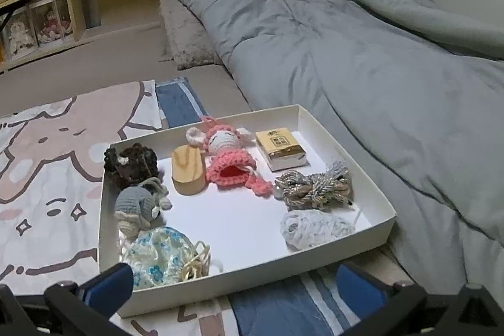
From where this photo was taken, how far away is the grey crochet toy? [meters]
0.359 m.
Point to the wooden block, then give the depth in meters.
(188, 170), 0.433 m
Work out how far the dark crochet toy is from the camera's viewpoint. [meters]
0.394 m.
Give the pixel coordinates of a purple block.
Not in frame.
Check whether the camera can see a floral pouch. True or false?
True.
